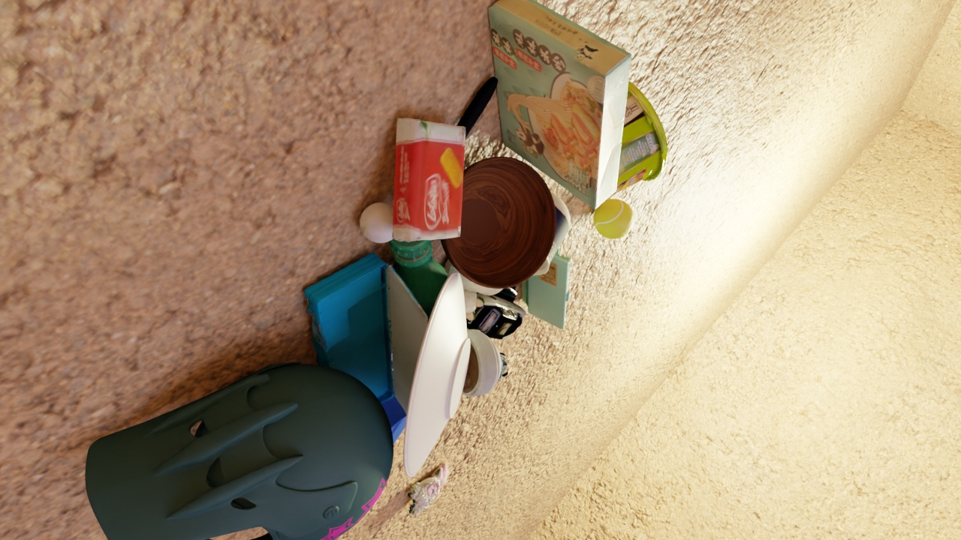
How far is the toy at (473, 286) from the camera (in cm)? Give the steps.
Edge pixels: (444, 266), (482, 305)
Actual size ≈ 6.9 cm
Apparent size = sqrt((482 - 444)^2 + (305 - 266)^2) = 54 px
Focal length ≈ 690 px
Depth = focal length * actual size / apparent size = 690 * 6.9 / 54 = 88.2 cm
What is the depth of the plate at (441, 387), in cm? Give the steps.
Edge pixels: (458, 273), (412, 476)
Actual size ≈ 23.1 cm
Apparent size = sqrt((458 - 412)^2 + (476 - 273)^2) = 208 px
Depth = focal length * actual size / apparent size = 690 * 23.1 / 208 = 76.6 cm
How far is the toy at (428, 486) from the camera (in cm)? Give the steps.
Edge pixels: (445, 463), (411, 514)
Actual size ≈ 11.9 cm
Apparent size = sqrt((445 - 411)^2 + (514 - 463)^2) = 61 px
Depth = focal length * actual size / apparent size = 690 * 11.9 / 61 = 134.6 cm
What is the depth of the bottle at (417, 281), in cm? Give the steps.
Edge pixels: (391, 240), (429, 315)
Actual size ≈ 9.6 cm
Apparent size = sqrt((429 - 391)^2 + (315 - 240)^2) = 84 px
Depth = focal length * actual size / apparent size = 690 * 9.6 / 84 = 78.9 cm
